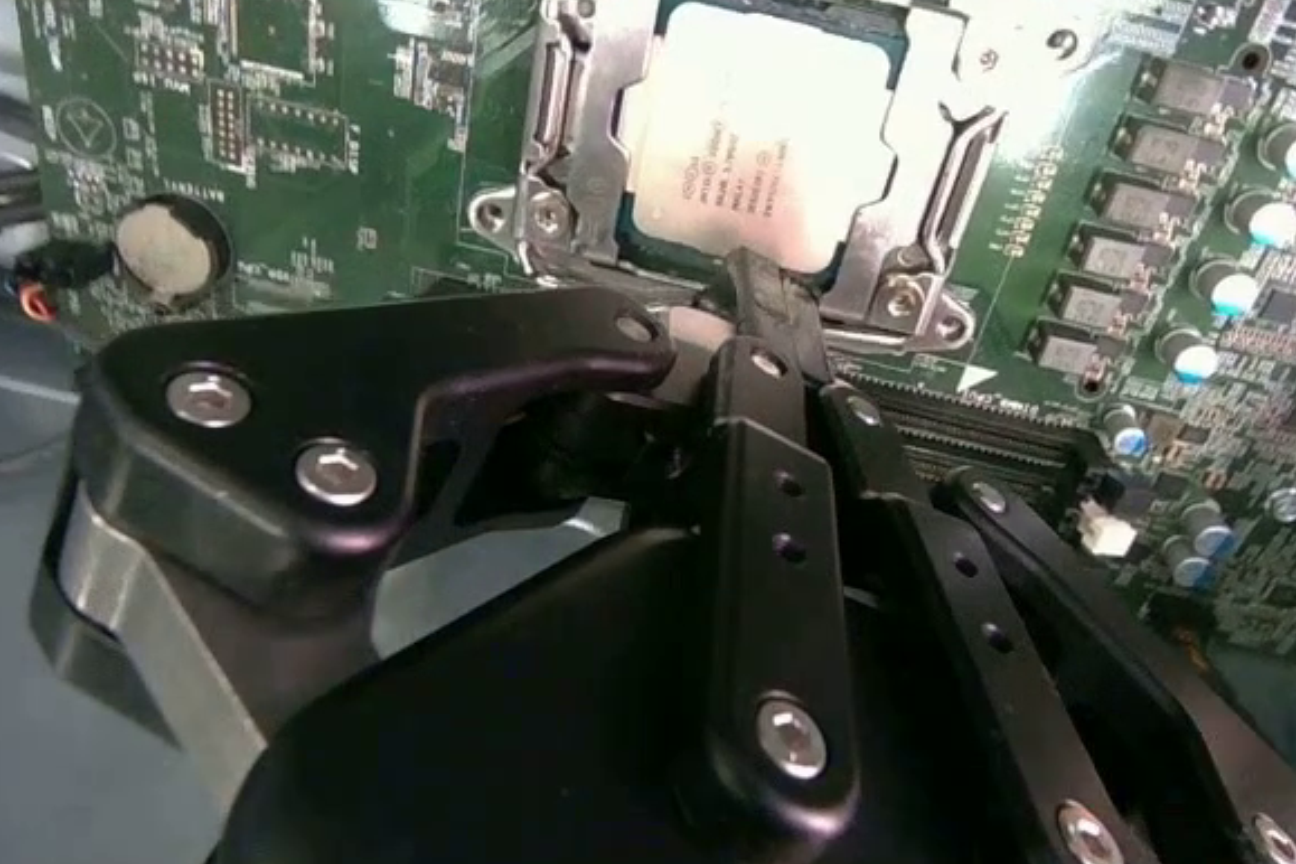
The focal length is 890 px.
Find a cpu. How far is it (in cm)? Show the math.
Position in the image: (757, 133)
Edges: (634, 110), (889, 170)
Size in pixels = √((889 − 634)² + (170 − 110)²) = 262 px
Real size ≈ 4.8 cm
Distance from the camera = focal length × real size / size in pixels = 890 × 4.8 / 262 = 16.3 cm
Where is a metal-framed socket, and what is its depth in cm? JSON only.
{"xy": [562, 113], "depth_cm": 16.2}
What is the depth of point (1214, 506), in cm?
19.3
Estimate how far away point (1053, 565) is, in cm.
10.9
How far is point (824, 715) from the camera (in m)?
0.07
